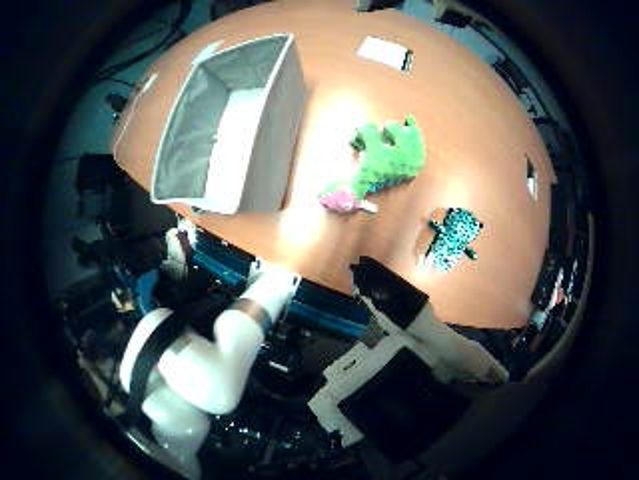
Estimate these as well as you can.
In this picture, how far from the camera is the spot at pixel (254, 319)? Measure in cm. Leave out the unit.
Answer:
23.6
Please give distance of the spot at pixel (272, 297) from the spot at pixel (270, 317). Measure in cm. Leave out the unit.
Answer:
4.9
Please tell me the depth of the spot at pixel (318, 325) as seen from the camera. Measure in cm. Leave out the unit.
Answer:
41.5
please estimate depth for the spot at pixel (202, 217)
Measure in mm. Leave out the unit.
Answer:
359
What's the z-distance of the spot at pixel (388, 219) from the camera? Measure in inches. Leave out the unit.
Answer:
12.2
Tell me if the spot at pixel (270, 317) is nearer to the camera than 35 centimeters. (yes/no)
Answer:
yes
